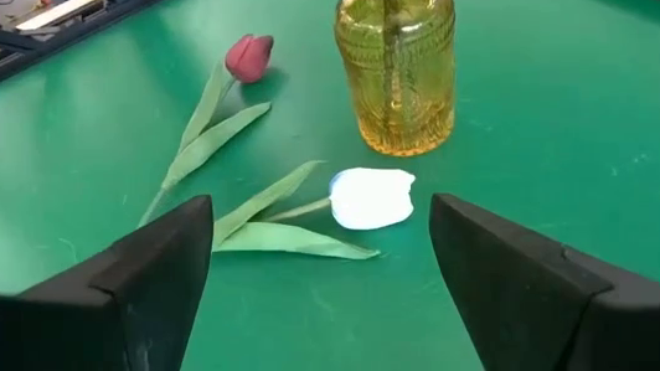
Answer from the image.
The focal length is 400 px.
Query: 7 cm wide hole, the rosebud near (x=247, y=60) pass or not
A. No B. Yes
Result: B
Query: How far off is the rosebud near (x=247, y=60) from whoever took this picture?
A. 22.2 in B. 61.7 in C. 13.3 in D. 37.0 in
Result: C
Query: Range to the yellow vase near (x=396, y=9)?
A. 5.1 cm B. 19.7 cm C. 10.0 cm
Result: B
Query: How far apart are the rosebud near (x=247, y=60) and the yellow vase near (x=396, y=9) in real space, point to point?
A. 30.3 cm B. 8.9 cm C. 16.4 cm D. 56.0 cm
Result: C
